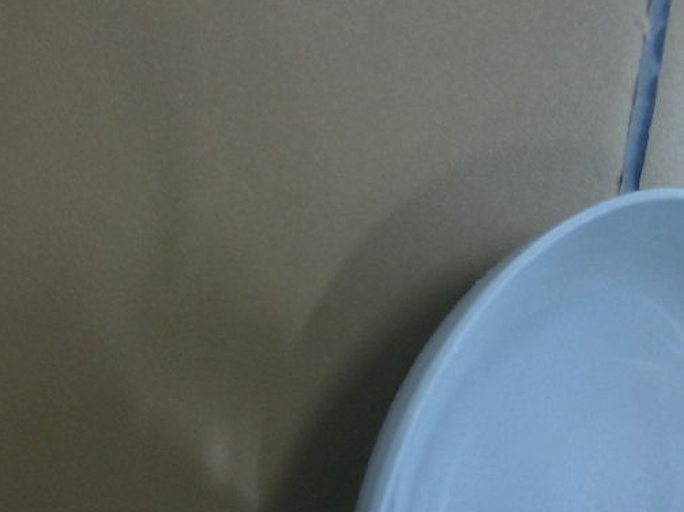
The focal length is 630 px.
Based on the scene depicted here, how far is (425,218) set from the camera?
0.555ft

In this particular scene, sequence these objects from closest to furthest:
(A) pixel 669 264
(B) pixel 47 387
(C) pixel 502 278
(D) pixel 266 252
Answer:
(B) pixel 47 387 → (D) pixel 266 252 → (C) pixel 502 278 → (A) pixel 669 264

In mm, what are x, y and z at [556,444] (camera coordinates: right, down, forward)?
(65, 57, 192)

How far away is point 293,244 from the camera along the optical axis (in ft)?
0.499

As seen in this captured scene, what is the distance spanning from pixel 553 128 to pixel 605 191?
1.13 inches

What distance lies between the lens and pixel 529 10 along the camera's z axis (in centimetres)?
18.2

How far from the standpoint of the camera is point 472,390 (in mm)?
174

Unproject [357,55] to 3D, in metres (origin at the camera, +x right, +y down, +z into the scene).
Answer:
(0.004, -0.050, 0.157)

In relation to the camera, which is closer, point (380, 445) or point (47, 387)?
point (47, 387)

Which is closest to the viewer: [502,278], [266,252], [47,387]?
[47,387]

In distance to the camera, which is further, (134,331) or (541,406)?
(541,406)

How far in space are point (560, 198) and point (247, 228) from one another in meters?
0.099

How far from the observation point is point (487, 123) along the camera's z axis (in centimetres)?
17.7

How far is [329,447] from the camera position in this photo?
0.159 meters

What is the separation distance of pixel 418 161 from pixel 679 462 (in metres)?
0.145

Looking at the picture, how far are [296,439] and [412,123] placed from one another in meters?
0.085

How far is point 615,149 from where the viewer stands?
201 mm

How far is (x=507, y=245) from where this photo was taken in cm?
18.3

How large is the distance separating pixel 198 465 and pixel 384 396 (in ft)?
0.166

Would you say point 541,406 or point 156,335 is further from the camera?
point 541,406

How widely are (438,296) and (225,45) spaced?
0.084m

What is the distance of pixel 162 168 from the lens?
13.7cm

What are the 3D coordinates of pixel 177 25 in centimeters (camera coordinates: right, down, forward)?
(-3.5, -5.0, 13.6)
